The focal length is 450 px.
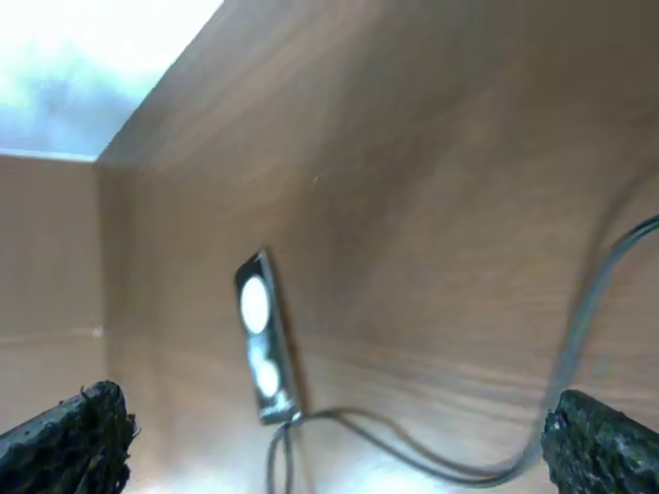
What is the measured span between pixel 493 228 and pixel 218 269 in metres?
0.379

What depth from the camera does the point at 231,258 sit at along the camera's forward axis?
523 mm

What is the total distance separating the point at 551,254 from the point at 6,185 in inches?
45.47

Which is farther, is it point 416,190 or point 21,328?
point 21,328

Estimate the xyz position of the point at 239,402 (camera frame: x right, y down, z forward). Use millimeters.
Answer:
(-102, 179, 514)

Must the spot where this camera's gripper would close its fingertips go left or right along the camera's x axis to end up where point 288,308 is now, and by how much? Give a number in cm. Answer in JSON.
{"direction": "left", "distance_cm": 4.0}

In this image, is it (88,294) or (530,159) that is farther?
(88,294)

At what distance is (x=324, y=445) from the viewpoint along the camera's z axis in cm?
38.1

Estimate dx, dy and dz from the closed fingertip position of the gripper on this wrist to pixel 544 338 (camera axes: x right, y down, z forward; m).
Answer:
(0.108, 0.013, 0.131)

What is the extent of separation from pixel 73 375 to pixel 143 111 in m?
0.622

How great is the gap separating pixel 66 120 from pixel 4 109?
0.096 meters

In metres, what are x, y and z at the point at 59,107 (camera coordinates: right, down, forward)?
(-0.479, -0.248, 0.801)

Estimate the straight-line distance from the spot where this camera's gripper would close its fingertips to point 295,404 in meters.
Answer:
0.329

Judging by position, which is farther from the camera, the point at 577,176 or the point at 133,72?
the point at 133,72

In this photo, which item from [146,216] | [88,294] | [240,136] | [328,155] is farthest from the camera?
[88,294]

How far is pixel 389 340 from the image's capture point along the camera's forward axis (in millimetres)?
317

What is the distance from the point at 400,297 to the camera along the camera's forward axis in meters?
0.307

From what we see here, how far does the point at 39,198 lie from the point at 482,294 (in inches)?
43.33

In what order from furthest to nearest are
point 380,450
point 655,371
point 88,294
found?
point 88,294
point 380,450
point 655,371

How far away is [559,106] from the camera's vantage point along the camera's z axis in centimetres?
21.7

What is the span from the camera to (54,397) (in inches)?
38.81

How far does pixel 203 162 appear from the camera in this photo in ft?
1.911

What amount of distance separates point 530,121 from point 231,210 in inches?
14.38

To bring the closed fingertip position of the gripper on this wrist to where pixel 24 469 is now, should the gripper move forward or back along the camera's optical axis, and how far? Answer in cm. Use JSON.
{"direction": "back", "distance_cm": 2.8}

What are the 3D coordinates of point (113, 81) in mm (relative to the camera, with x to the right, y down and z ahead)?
(-345, -265, 719)

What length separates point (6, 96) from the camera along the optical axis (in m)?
0.743

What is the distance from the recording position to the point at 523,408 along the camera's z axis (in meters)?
0.236
